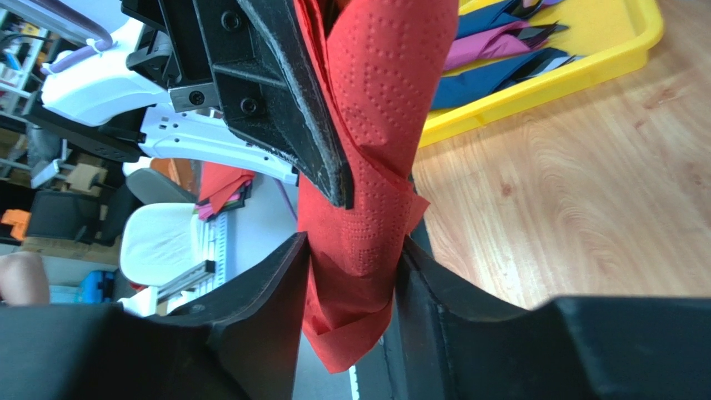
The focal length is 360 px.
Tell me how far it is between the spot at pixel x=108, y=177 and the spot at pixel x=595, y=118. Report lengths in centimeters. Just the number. 429.0
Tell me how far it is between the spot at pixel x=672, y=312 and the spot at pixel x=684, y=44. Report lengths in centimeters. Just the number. 46.8
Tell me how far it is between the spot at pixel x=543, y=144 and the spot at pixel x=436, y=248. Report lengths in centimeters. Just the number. 18.0
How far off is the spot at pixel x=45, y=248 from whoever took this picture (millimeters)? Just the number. 3150
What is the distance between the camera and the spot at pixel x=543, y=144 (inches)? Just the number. 16.4
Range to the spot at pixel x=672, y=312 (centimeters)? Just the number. 3.3
